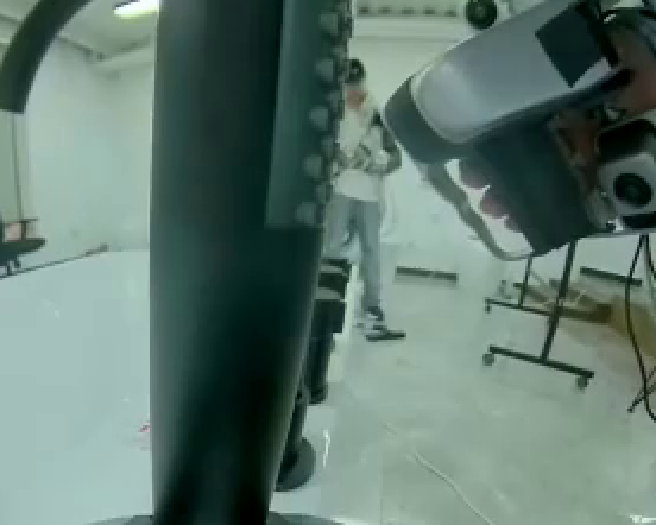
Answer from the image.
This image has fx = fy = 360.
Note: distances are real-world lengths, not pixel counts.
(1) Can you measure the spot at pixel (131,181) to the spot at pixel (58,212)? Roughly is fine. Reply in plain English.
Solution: About 1.2 m apart.
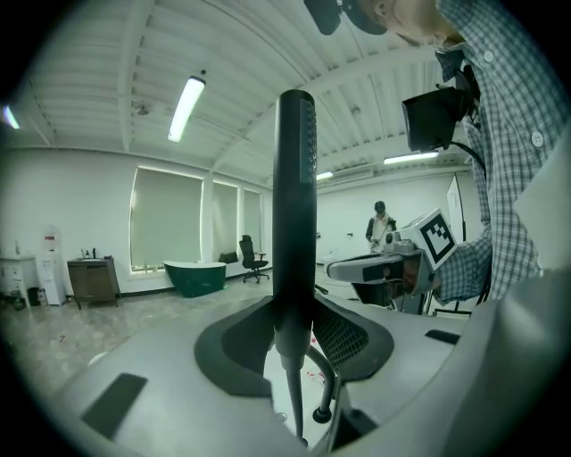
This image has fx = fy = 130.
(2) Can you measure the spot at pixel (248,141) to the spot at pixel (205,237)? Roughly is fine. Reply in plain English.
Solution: About 2.5 m apart.
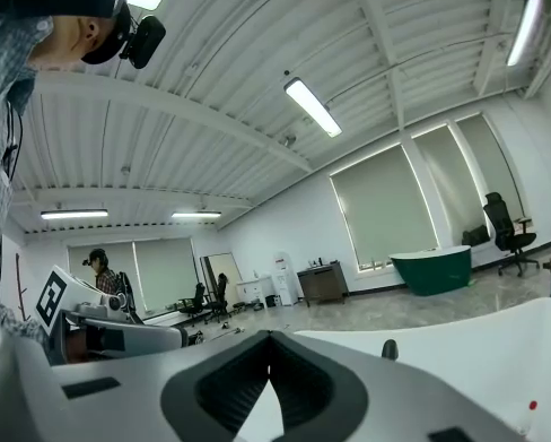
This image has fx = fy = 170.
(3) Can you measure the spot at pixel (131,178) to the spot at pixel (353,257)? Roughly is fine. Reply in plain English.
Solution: About 4.5 m apart.
